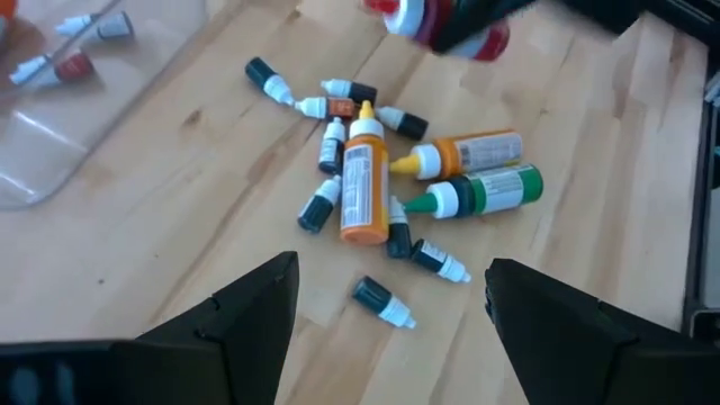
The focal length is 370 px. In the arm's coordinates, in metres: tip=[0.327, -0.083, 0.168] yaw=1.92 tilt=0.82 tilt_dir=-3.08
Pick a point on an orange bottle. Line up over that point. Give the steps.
Orange bottle: pixel (363, 221)
Where the gripper would land: (308, 328)
Error right in the picture ≈ 0.026 m
Error up in the picture ≈ 0.066 m
Picture right, in the arm's axes = (cos(yaw), sin(yaw)) = (cos(1.92), sin(1.92)) = (-0.342, 0.940)
Picture up, in the arm's axes = (-sin(yaw), cos(yaw)) = (-0.940, -0.342)
Move = error right × picture right + error up × picture up = 0.026 × (-0.342, 0.940) + 0.066 × (-0.940, -0.342) = (-0.071, 0.002) m
Goal = tip + move = (0.327, -0.083) + (-0.071, 0.002) = (0.256, -0.081) m
Distance to move = √((-0.071)² + 0.002²) = 0.071 m
Lined up before the move (within 0.02 m)? 0.071 ≥ 0.02, so no
